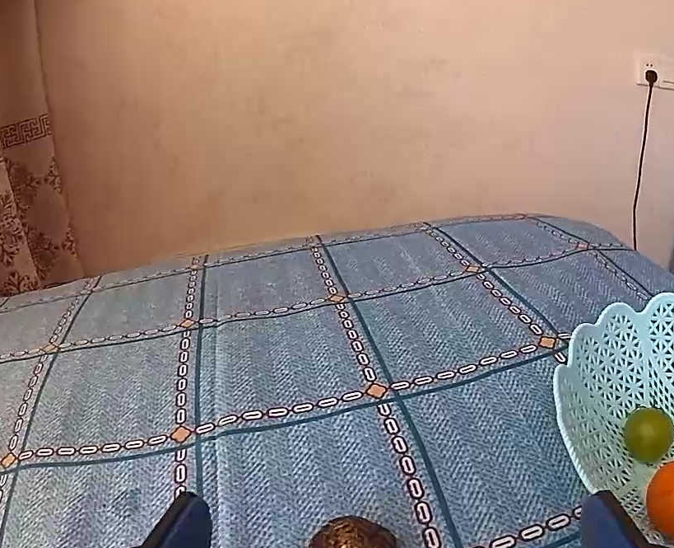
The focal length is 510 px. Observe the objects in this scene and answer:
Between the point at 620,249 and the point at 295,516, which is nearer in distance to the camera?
the point at 295,516

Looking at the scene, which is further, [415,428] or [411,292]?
[411,292]

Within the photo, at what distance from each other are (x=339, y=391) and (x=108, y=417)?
0.16m

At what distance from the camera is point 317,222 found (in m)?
1.21

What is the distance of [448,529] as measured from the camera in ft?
0.71

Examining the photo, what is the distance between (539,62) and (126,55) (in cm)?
95.9

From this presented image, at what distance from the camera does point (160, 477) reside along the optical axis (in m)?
0.26

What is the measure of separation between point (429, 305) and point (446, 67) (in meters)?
0.89

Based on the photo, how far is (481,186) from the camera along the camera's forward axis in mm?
1235

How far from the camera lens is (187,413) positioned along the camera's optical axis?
30.9 cm

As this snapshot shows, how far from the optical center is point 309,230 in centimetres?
121.4

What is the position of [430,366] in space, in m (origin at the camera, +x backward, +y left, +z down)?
(-0.332, -0.063, 0.061)

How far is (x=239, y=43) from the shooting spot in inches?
39.96

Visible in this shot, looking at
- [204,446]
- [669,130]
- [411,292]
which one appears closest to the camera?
[204,446]

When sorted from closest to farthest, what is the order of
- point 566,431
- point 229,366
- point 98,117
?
point 566,431 < point 229,366 < point 98,117

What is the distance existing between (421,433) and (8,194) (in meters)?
0.77

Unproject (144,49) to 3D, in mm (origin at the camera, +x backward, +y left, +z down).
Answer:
(-980, 423, -500)

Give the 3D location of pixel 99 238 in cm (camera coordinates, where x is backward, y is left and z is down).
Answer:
(-113.3, 57.1, -10.3)

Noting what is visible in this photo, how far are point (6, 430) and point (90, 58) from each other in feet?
3.10

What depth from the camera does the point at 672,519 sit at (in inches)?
6.74

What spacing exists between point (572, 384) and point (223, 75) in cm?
101.0

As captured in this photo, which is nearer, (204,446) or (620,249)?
(204,446)

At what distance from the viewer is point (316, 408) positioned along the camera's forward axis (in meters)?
0.31
